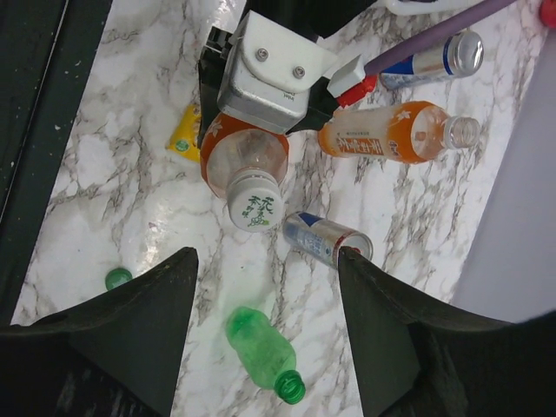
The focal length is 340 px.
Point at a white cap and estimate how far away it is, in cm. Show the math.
Pixel: (255, 204)
Edge pixels: (246, 170), (262, 230)
Size in the image = sqrt((262 - 246)**2 + (230 - 170)**2) = 62 px
Real size ~ 3.5 cm
Depth = focal length * real size / size in the image = 340 * 3.5 / 62 = 19.2 cm
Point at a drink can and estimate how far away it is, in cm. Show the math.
Pixel: (319, 236)
Edge pixels: (320, 260), (334, 223)
Size in the image = sqrt((334 - 320)**2 + (260 - 223)**2) = 40 px
Real size ~ 4.8 cm
Depth = focal length * real size / size in the image = 340 * 4.8 / 40 = 40.8 cm
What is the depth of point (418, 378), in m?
0.064
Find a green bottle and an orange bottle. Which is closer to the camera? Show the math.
Green bottle: pixel (267, 355), depth ~ 38.8 cm
Orange bottle: pixel (412, 132), depth ~ 32.8 cm
Depths: 32.8 < 38.8
Closer: orange bottle
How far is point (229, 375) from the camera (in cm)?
49.5
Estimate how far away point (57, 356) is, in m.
0.056
